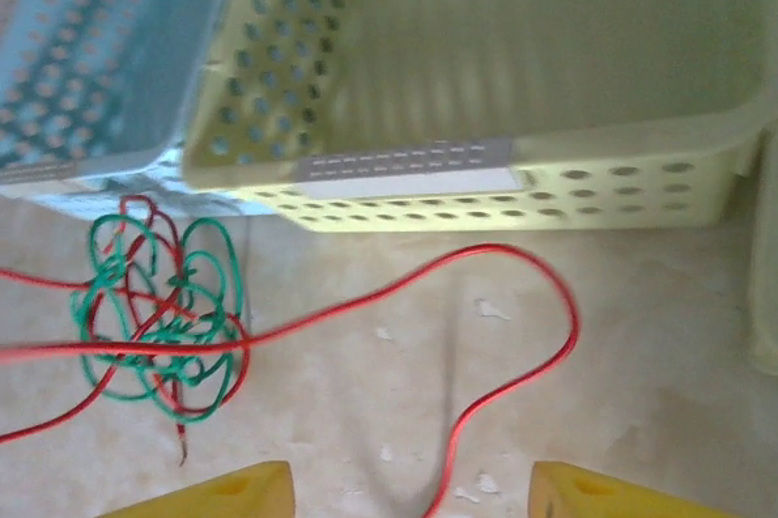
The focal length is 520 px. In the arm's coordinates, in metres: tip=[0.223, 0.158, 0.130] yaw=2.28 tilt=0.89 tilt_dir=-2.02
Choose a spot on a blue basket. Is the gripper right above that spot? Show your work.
Blue basket: at (101, 55)
Spot straight below the gripper: (549, 480)
Error right in the image: about -0.291 m
Error up in the image: about 0.296 m
Image right, in the arm's axes = (cos(yaw), sin(yaw)) = (cos(2.28), sin(2.28)) = (-0.651, 0.759)
Image up, in the arm's axes = (-sin(yaw), cos(yaw)) = (-0.759, -0.651)
Move = error right * image right + error up * image up = -0.291 * (-0.651, 0.759) + 0.296 * (-0.759, -0.651) = (-0.035, -0.414) m
Target = tip + move = (0.223, 0.158) + (-0.035, -0.414) = (0.188, -0.256) m
Length of the move = sqrt((-0.035)^2 + (-0.414)^2) = 0.415 m
Lined up (within 0.02 m)? 0.415 >= 0.02, so no
